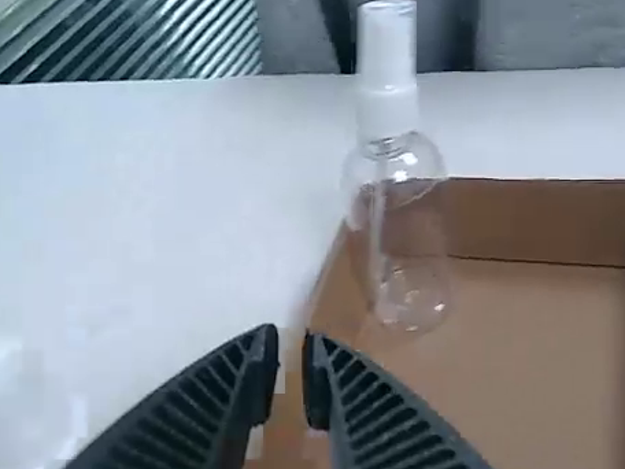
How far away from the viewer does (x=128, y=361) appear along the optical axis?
35.7cm

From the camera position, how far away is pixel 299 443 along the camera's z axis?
0.881ft

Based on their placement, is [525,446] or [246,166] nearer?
[525,446]

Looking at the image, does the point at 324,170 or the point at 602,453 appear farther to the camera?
the point at 324,170

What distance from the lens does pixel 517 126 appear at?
0.44m

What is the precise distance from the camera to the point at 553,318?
1.056 ft

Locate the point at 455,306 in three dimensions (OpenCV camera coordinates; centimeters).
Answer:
(8.0, 4.0, 34.3)

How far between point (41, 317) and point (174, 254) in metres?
0.09

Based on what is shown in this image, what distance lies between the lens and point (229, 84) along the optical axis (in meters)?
0.57

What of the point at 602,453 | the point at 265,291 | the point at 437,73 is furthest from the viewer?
the point at 437,73

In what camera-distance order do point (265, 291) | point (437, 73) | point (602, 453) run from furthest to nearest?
point (437, 73) > point (265, 291) > point (602, 453)

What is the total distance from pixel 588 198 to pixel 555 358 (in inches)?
3.25

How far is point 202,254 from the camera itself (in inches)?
16.17

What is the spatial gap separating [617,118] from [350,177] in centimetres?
25.6

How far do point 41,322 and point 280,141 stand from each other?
0.22 metres

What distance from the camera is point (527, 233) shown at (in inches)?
13.37

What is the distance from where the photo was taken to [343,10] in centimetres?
50.5

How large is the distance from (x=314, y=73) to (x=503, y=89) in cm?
16.5

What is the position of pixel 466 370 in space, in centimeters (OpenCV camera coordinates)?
(7.9, 7.0, 31.2)

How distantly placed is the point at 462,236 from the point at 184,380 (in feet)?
0.86

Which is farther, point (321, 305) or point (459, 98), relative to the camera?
point (459, 98)

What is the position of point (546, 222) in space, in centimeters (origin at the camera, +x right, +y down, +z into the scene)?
(12.5, -0.6, 33.1)

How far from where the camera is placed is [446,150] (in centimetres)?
44.4
